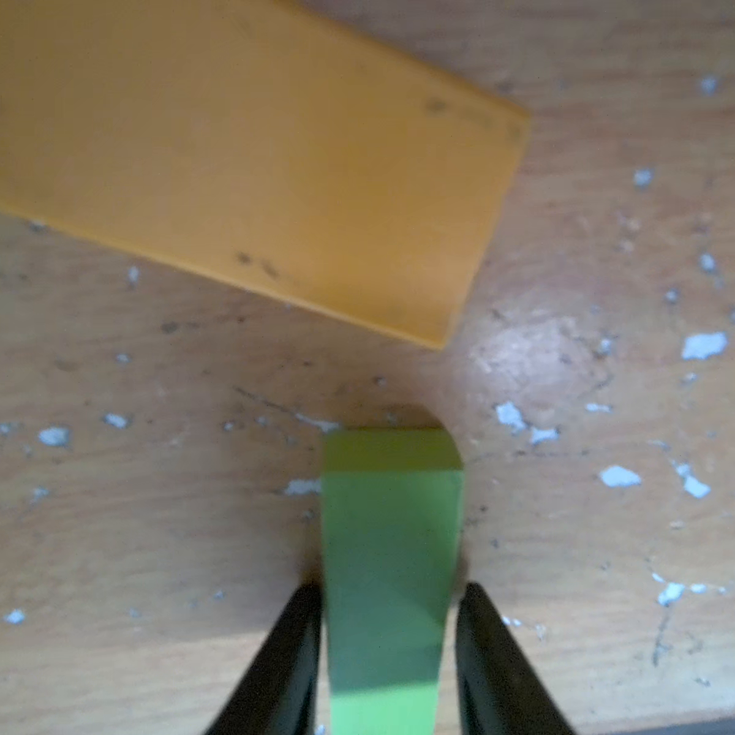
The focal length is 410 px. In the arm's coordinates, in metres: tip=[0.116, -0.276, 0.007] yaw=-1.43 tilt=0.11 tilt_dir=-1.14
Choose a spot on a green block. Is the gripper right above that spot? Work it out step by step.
Green block: pixel (390, 509)
Spot straight below the gripper: (381, 604)
Gap right in the picture ~ 0.001 m
Gap up in the picture ~ 0.035 m
Picture right, in the arm's axes = (cos(yaw), sin(yaw)) = (cos(-1.43), sin(-1.43)) = (0.140, -0.990)
Picture up, in the arm's axes = (-sin(yaw), cos(yaw)) = (0.990, 0.140)
Move = gap right * picture right + gap up * picture up = 0.001 * (0.140, -0.990) + 0.035 * (0.990, 0.140) = (0.035, 0.004) m
Target = tip + move = (0.116, -0.276) + (0.035, 0.004) = (0.151, -0.272) m
Distance to move = sqrt(0.035**2 + 0.004**2) = 0.035 m
Lined up (within 0.02 m)? 0.035 >= 0.02, so no
